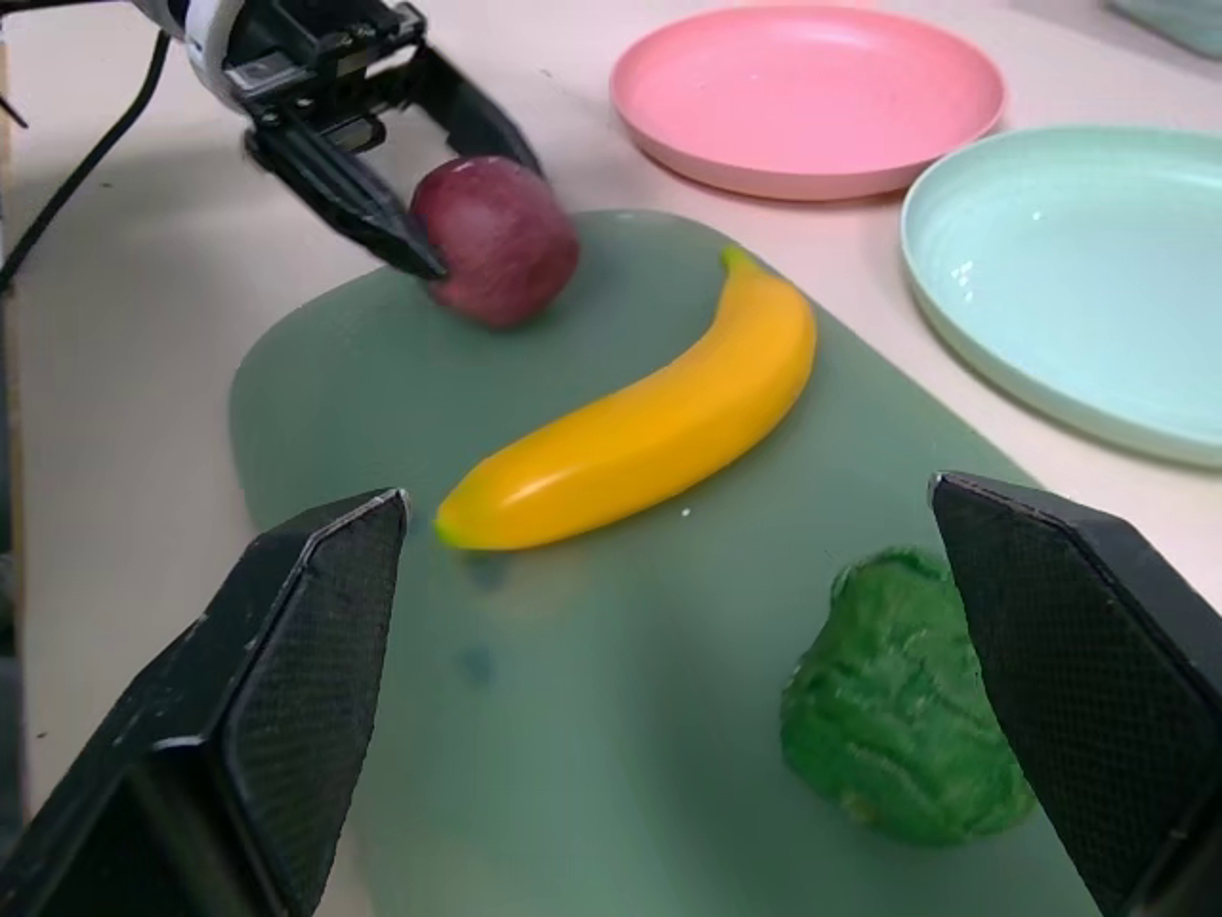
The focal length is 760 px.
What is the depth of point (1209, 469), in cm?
22.7
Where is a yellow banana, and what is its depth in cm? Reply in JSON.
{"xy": [631, 449], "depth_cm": 20.4}
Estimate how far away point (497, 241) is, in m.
0.242
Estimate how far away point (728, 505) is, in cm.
22.5
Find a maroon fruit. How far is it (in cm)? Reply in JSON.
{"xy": [499, 228], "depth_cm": 24.2}
